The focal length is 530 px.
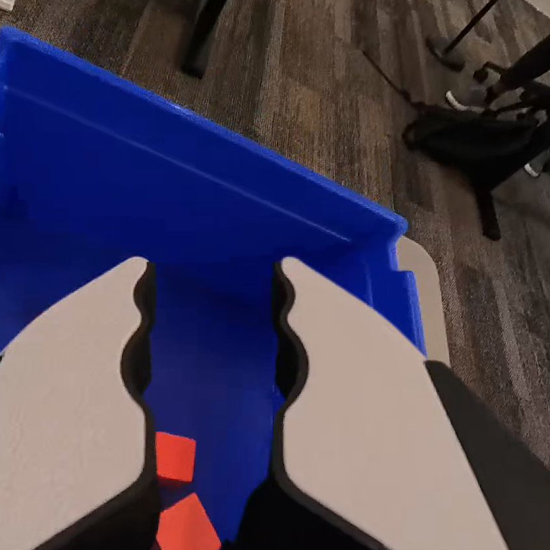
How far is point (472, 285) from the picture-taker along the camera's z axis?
1917 millimetres

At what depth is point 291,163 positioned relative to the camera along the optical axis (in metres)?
0.267

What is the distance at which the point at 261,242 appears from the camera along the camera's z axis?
30.2 centimetres

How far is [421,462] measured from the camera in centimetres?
7.7

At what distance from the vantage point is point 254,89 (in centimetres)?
182.5

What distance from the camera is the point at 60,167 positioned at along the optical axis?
0.847 ft

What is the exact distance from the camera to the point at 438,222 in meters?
2.017

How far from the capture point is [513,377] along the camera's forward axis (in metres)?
1.767

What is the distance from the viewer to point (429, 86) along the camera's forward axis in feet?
8.614
